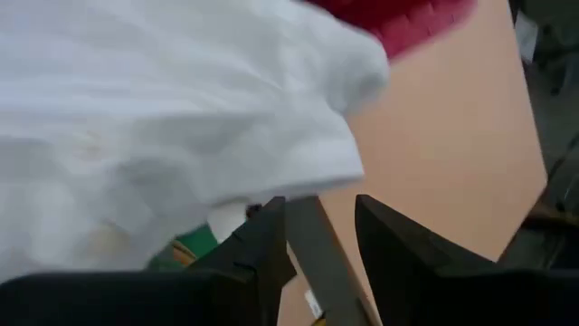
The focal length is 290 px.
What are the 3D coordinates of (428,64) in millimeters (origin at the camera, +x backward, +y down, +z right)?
(-578, -193, 278)

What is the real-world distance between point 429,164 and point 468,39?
31.5 cm

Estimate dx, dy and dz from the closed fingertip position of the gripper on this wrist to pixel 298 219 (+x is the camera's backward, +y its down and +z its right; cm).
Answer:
(-31.6, 6.5, 0.5)

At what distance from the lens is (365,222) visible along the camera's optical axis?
0.09 m

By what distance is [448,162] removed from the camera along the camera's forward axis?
616mm

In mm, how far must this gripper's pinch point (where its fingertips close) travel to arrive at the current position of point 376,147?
418

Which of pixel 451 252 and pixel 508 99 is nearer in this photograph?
pixel 451 252

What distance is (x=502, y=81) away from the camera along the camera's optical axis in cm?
73.5

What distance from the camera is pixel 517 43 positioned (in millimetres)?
772

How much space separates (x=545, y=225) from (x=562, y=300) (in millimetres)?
2408

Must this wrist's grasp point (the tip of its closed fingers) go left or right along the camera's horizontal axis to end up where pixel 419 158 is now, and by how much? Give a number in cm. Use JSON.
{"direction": "right", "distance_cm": 24.3}

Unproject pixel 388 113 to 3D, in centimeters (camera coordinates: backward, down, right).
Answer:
(-51.7, -8.6, 17.7)

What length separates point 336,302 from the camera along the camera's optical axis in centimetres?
46.9

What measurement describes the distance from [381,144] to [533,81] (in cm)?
327.3

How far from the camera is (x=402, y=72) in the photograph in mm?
537

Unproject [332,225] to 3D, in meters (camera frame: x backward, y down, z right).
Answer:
(-0.449, 0.096, 0.067)

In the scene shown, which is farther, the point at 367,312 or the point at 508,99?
the point at 508,99

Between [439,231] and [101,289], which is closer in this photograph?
[101,289]

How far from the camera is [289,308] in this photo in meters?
0.42

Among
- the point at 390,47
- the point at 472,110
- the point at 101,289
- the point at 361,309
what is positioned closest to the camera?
the point at 101,289

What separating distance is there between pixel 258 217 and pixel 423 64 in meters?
0.59

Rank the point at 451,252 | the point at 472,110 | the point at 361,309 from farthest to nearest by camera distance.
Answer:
the point at 472,110
the point at 361,309
the point at 451,252

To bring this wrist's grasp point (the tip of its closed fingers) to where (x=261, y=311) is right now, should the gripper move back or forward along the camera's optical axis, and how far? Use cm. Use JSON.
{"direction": "back", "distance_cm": 4.1}

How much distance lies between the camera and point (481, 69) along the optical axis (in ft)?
2.24

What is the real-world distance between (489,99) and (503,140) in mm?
121

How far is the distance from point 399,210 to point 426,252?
504 mm

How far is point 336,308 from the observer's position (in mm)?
469
